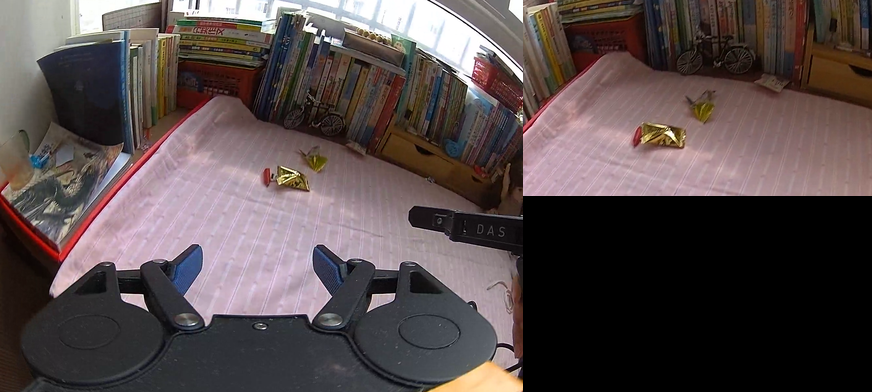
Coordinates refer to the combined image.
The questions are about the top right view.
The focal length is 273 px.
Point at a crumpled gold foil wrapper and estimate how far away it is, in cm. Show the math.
Location: (663, 136)
Edge pixels: (634, 134), (685, 136)
Size in pixels = √((685 − 634)² + (136 − 134)²) = 51 px
Actual size ≈ 9.0 cm
Depth = focal length × actual size ÷ size in pixels = 273 × 9.0 ÷ 51 = 48.2 cm
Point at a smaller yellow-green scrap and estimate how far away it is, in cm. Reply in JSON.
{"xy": [702, 111], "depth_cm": 47.6}
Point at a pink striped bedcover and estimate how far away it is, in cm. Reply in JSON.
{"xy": [772, 168], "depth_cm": 38.1}
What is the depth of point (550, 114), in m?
0.518
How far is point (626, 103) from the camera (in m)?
0.556
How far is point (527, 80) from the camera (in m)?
0.569
